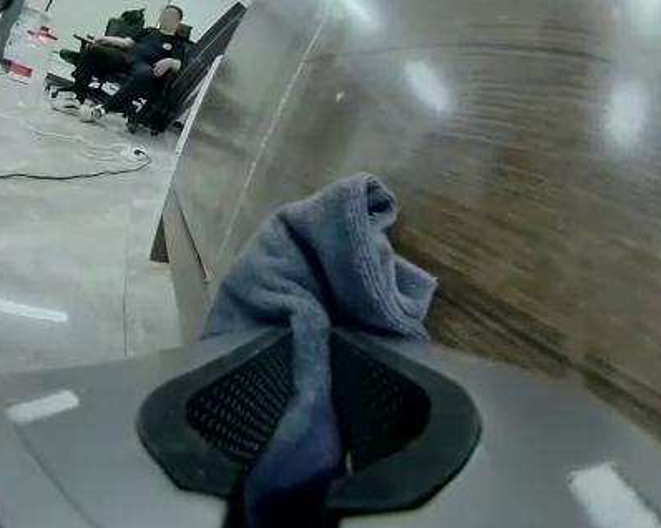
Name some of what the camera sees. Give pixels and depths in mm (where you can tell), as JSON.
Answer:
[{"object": "cloth", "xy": [318, 284], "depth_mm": 111}, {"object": "door", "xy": [593, 153]}]

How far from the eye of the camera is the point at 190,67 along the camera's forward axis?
67.13 inches

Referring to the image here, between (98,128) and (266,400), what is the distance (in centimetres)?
198.7

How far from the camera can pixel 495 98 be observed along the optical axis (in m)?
0.077

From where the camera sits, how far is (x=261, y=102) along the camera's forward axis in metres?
0.217

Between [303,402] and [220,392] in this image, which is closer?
[220,392]

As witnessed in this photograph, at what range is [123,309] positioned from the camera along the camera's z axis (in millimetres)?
383

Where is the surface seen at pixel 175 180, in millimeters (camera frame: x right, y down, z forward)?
(-328, -165, 446)

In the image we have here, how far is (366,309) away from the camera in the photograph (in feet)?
0.342

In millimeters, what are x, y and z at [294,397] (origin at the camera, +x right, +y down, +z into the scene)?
(-15, 61, 111)

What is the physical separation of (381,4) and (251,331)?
223 millimetres

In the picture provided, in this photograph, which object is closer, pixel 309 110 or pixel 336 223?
pixel 336 223

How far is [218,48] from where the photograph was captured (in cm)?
174.3

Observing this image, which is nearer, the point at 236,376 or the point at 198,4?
the point at 236,376

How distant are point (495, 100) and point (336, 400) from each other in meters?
0.148

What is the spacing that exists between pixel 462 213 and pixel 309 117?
0.130m

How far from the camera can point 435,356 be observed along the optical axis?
8.5 centimetres

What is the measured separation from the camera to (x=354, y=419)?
102mm
